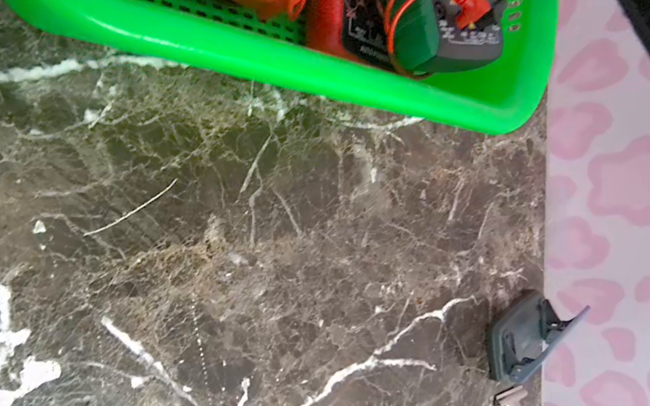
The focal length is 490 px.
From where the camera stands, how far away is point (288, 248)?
350 mm

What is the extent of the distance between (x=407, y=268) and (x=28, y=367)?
0.321 metres

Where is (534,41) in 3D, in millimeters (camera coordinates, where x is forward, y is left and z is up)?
(390, -125, 91)

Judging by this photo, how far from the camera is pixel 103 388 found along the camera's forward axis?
0.239 metres

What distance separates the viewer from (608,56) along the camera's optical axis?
710mm

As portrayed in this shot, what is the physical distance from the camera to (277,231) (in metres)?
0.343

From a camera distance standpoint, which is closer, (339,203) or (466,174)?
(339,203)

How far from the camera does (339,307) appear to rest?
0.386 meters

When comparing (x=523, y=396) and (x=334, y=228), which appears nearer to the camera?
(x=334, y=228)

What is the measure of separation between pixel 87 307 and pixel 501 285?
44.9cm

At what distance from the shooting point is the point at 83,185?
0.241 meters

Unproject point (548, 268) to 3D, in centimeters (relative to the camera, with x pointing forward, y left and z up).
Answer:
(73.9, -27.3, -8.7)

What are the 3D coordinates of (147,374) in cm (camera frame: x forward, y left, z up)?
(26.0, 10.0, -9.2)

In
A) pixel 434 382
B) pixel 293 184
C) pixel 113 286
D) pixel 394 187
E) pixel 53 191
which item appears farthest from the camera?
pixel 434 382

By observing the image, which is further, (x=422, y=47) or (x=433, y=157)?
(x=433, y=157)

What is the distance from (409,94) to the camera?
280 mm

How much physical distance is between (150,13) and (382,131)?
0.278m

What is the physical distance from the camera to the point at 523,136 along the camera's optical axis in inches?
23.88

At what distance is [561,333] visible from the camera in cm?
54.7

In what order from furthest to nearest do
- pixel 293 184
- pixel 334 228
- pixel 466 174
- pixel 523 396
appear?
pixel 523 396 > pixel 466 174 > pixel 334 228 > pixel 293 184

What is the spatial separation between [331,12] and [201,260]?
0.163 meters

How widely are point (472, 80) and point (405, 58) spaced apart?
63 mm

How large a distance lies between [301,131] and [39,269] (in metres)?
0.204
